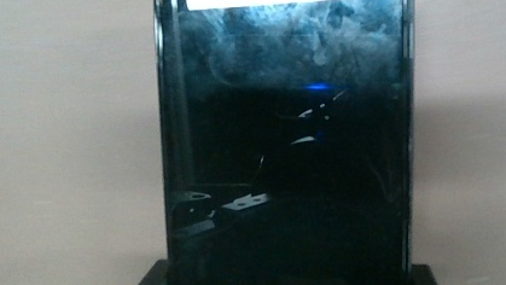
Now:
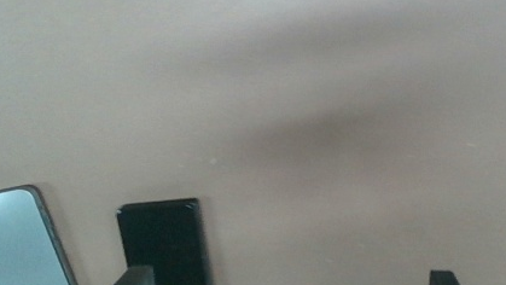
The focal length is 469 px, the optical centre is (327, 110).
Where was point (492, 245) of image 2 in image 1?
out of view
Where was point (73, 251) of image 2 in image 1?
out of view
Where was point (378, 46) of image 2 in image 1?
out of view
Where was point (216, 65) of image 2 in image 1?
out of view
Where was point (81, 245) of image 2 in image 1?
out of view
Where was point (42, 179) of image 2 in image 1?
out of view
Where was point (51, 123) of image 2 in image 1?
out of view
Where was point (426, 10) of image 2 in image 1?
out of view
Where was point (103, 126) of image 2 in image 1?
out of view
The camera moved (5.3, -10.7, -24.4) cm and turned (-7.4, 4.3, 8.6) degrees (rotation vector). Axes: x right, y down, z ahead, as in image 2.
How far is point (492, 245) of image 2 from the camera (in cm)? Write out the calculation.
In image 1: out of view, so can't triangulate
Depth by eye ≈ 43.1 cm
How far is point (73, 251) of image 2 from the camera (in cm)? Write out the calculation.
In image 1: out of view, so can't triangulate
Depth by eye ≈ 42.6 cm
